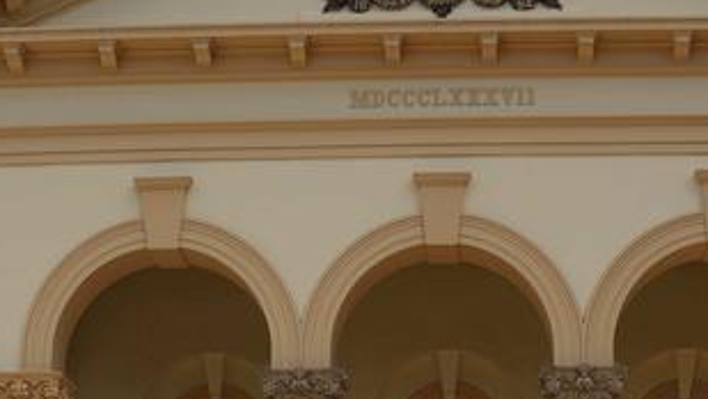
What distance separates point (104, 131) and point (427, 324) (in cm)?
540

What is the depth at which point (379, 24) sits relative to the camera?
3328 centimetres

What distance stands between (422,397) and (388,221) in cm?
423

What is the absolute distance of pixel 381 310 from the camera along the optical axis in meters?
36.9

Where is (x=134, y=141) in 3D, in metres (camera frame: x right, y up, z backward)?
(-2.49, 0.66, -33.86)

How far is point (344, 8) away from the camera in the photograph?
110 ft

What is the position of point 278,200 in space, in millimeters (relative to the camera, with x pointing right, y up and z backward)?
(-852, -13, -33609)

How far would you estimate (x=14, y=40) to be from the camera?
3347cm

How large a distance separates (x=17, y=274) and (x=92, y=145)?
1.68 metres

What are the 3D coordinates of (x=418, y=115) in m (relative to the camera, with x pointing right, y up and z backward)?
(0.72, 0.94, -33.61)

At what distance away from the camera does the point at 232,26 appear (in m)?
33.4

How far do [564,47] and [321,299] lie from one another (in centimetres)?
393

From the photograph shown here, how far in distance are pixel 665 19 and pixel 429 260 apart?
3.87 meters

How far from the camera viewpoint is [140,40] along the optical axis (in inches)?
1319

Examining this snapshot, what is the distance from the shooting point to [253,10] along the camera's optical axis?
111 ft

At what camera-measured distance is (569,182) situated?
110 ft

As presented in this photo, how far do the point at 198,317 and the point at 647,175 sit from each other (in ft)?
21.4

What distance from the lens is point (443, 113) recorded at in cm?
3360
